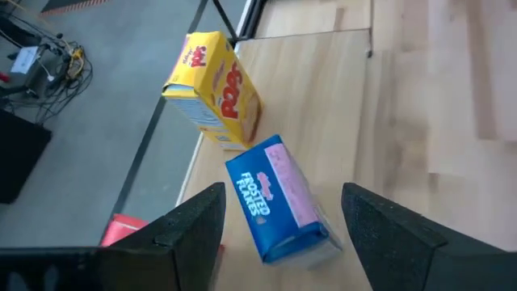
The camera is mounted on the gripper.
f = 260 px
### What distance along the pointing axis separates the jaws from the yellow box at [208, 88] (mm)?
approx. 139 mm

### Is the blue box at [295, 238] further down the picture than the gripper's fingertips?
yes

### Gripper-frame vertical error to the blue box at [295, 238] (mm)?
down 39 mm

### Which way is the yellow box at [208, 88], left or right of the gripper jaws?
left

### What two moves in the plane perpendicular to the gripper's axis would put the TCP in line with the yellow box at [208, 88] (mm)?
left 57 mm, up 26 mm

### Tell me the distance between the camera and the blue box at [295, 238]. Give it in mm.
approx. 141 mm

